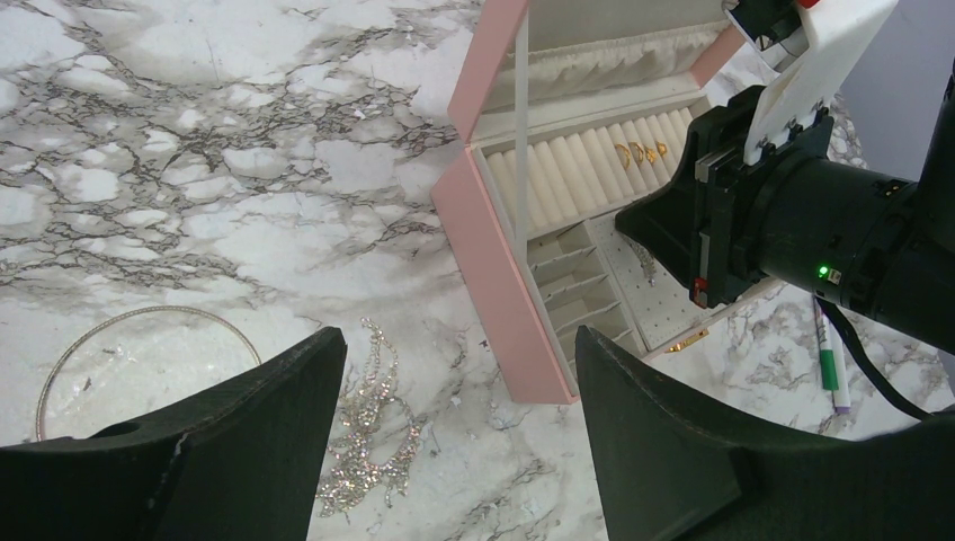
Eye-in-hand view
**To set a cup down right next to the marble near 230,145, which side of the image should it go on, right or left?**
Left

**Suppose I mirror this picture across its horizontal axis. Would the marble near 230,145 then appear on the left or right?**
Left

